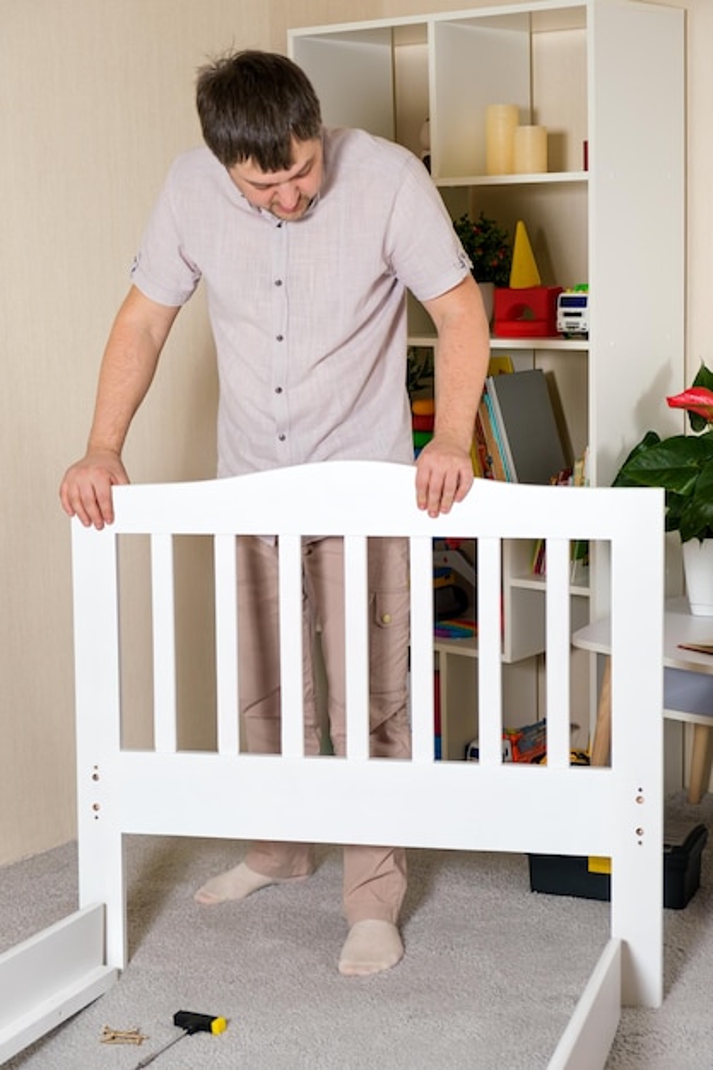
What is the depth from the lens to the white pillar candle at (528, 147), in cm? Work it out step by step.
Opposite edges: (530, 125), (530, 174)
Actual span parallel to the image plane ~ 8.6 cm
Span in pixels = 174 - 125 = 49 px
Focal length ~ 1540 px
Depth = focal length * actual span / span in pixels = 1540 * 8.6 / 49 = 270.3 cm
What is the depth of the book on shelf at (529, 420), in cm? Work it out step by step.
Opposite edges: (513, 371), (535, 485)
Actual span parallel to the image plane ~ 21.0 cm
Span in pixels = sqrt((535 - 513)**2 + (485 - 371)**2) = 116 px
Depth = focal length * actual span / span in pixels = 1540 * 21.0 / 116 = 278.8 cm
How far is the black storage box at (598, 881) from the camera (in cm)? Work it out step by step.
Opposite edges: (528, 857), (702, 873)
Actual span parallel to the image plane ~ 26.5 cm
Span in pixels = sqrt((702 - 528)**2 + (873 - 857)**2) = 175 px
Depth = focal length * actual span / span in pixels = 1540 * 26.5 / 175 = 233.2 cm
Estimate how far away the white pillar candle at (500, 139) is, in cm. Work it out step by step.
Opposite edges: (502, 104), (502, 175)
Actual span parallel to the image plane ~ 12.6 cm
Span in pixels = 175 - 104 = 71 px
Depth = focal length * actual span / span in pixels = 1540 * 12.6 / 71 = 273.3 cm
